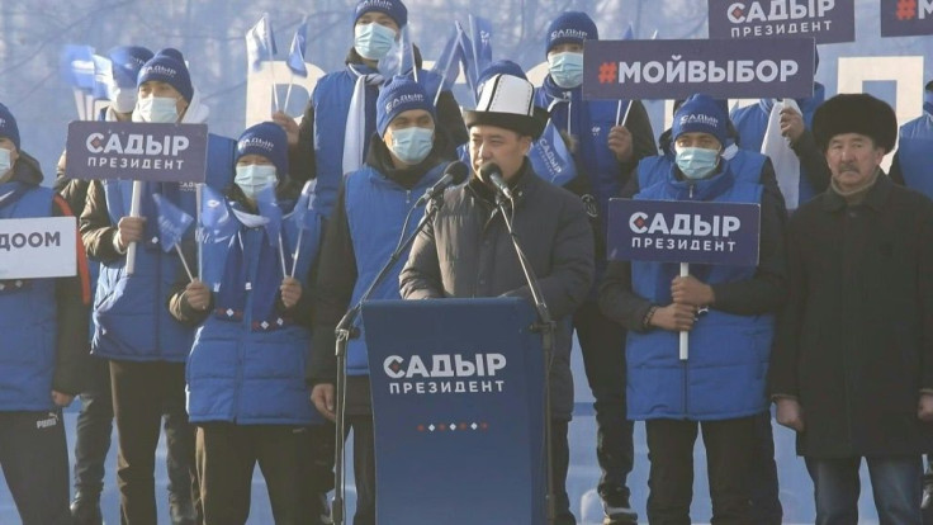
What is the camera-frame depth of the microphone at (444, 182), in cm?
990.8
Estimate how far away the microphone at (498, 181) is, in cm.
1032.0
